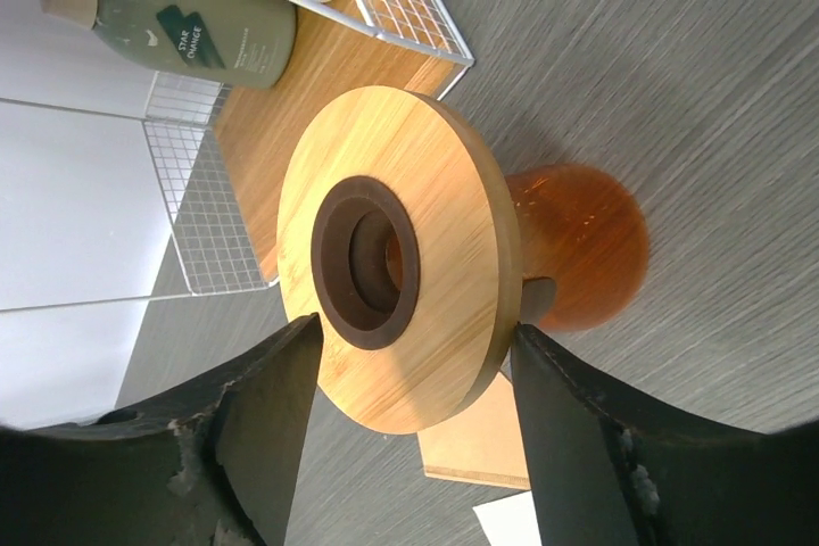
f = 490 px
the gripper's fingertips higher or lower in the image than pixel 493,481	higher
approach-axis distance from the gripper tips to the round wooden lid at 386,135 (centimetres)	5.2
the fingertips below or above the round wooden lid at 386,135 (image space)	below
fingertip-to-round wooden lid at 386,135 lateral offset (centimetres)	0.9 left
